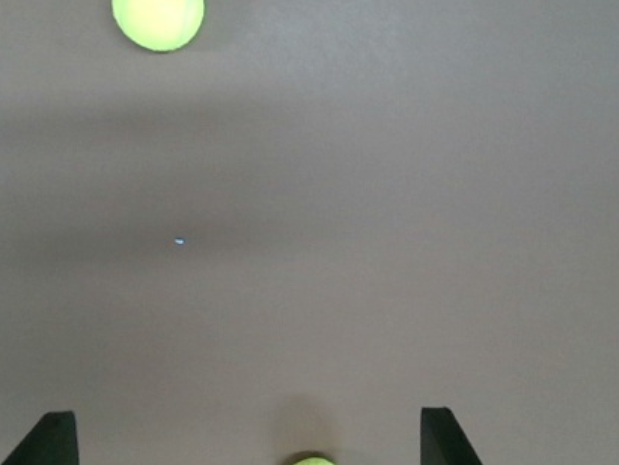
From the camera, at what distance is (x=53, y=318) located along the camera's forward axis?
524 millimetres

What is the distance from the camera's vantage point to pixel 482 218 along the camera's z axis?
54.5 cm

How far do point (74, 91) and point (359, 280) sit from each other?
30.1 centimetres

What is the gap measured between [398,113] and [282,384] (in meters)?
0.277

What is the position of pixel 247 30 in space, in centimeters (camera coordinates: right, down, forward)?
(-5.2, -16.9, 47.7)

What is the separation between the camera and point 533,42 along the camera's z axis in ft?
1.662

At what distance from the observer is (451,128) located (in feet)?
1.703

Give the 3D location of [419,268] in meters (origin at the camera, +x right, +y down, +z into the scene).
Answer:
(0.102, 0.033, 0.551)

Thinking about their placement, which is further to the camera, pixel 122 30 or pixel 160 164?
pixel 160 164

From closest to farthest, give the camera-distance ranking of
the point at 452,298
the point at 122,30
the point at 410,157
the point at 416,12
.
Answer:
the point at 122,30 < the point at 416,12 < the point at 410,157 < the point at 452,298

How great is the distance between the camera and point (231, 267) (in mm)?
530

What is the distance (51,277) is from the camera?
51.4cm

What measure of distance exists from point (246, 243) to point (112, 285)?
12.7 cm

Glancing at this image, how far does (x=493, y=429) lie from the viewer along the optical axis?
0.608 meters

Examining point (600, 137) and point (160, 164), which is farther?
point (600, 137)

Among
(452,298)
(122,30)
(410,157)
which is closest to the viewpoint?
(122,30)

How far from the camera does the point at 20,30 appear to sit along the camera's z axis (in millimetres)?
457

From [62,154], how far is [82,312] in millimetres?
145

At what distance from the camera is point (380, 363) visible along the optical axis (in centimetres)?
57.3

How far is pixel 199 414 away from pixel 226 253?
0.165 m

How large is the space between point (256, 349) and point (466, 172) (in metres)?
0.254

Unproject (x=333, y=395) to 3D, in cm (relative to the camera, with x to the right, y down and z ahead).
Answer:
(2.3, 15.8, 57.6)

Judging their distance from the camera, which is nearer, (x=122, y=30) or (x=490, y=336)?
(x=122, y=30)
